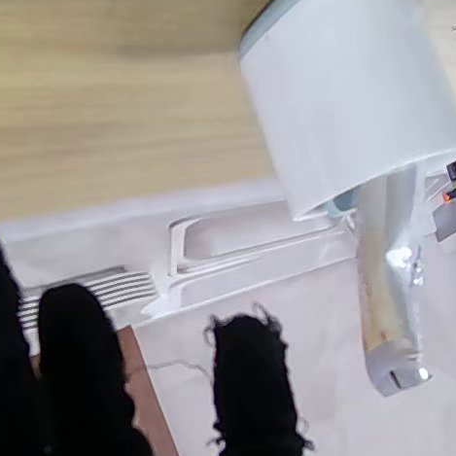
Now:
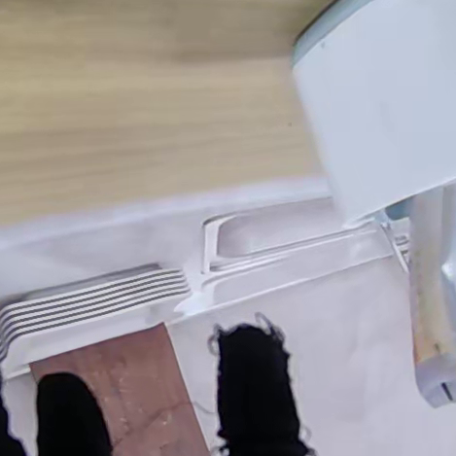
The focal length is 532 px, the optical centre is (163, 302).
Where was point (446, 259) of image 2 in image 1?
[390, 247]
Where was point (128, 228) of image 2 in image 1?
[93, 231]
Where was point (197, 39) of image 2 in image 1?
[141, 32]
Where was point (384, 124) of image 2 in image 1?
[328, 115]
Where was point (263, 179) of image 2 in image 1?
[228, 180]
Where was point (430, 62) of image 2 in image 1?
[370, 53]
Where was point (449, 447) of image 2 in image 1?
[421, 444]
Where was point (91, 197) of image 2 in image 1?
[52, 199]
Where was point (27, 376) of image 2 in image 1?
out of view
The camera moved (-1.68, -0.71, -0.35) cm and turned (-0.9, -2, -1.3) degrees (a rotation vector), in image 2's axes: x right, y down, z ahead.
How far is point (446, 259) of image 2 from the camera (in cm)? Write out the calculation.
In image 1: (390, 247)
Lens distortion: small
Corrected for the turn = (390, 247) rotated by (0.9, 2, 1.3) degrees = (414, 243)
Disparity in x = 414 - 446 = -32 px
Pixels from centre = 414 - 163 = 251 px
Depth = (focal length · move right - pixels from centre · move ahead) / disparity = (532 · (-1.68) - 251 · (-0.35)) / (-32) = (-893.76 - (-87.85)) / (-32) = -805.91 / (-32) = 25.2 cm
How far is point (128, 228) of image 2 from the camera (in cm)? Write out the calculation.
In image 1: (93, 231)
Lens distortion: small
Corrected for the turn = (93, 231) rotated by (0.9, 2, 1.3) degrees = (113, 221)
Disparity in x = 113 - 128 = -15 px
Pixels from centre = 113 - 163 = -50 px
Depth = (focal length · move right - pixels from centre · move ahead) / disparity = (532 · (-1.68) - (-50) · (-0.35)) / (-15) = (-893.76 - 17.5) / (-15) = -911.26 / (-15) = 60.8 cm
